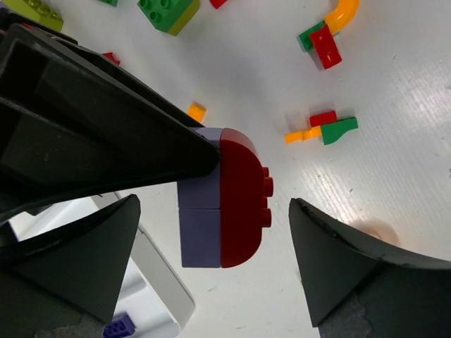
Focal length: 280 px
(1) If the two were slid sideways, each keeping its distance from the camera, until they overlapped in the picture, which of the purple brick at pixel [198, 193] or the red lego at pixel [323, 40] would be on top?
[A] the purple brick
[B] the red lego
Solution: A
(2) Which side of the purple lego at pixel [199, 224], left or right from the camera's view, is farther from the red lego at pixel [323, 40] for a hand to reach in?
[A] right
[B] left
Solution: B
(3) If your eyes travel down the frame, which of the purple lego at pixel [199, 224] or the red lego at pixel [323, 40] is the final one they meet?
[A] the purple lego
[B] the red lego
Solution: A
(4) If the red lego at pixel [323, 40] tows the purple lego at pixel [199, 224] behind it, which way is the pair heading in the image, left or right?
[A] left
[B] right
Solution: B
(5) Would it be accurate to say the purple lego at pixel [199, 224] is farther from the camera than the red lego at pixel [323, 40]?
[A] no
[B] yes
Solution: A
